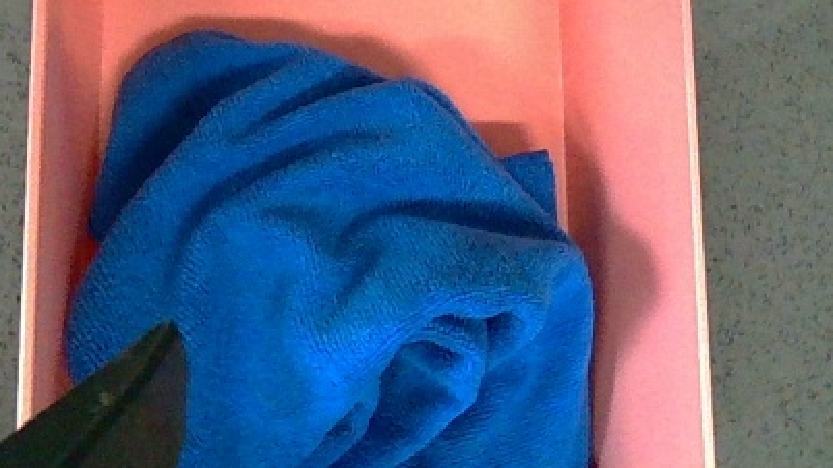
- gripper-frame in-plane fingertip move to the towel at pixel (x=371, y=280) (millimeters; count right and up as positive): (-36, -125)
